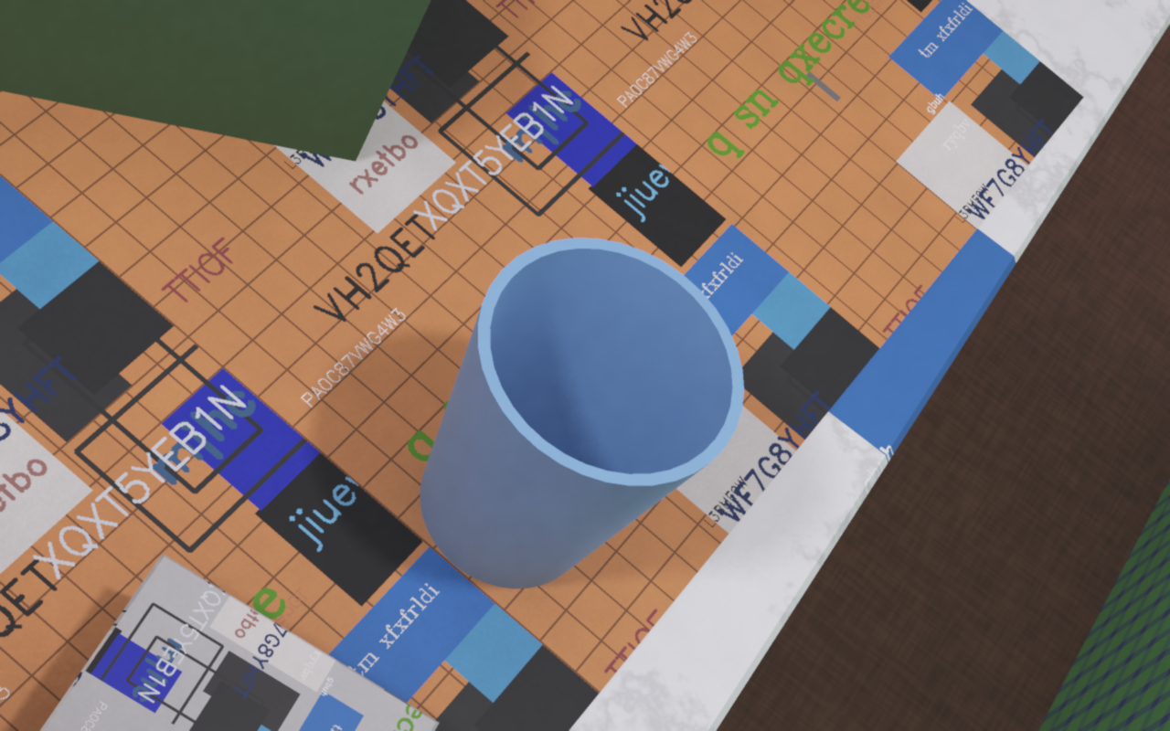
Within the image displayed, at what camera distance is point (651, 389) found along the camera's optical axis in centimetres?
55.6

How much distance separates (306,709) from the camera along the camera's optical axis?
50.2 centimetres

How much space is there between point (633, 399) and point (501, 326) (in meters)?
0.044

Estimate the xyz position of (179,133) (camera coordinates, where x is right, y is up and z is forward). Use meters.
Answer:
(-0.111, 0.063, 0.604)

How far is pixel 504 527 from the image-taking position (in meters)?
0.536

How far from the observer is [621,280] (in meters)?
0.541

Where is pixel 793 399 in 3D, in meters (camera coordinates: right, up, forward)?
(0.060, -0.010, 0.633)

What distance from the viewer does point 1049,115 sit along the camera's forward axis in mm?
731

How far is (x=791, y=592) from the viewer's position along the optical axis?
600 millimetres

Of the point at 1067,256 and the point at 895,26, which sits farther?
the point at 1067,256

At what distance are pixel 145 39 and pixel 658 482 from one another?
0.185 meters

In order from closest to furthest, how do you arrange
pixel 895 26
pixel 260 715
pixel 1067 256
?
pixel 260 715 < pixel 895 26 < pixel 1067 256

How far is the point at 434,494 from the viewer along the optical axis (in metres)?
0.557

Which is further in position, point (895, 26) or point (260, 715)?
point (895, 26)

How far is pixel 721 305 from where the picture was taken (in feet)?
2.104

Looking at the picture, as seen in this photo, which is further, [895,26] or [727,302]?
[895,26]

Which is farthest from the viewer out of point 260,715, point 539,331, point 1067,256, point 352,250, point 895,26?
point 1067,256

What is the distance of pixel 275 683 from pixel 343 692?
1.6 centimetres

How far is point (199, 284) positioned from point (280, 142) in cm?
5.3

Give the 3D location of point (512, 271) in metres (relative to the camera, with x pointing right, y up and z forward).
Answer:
(-0.017, 0.022, 0.520)

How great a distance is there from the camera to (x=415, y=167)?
0.627m

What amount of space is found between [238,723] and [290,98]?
18.3 cm
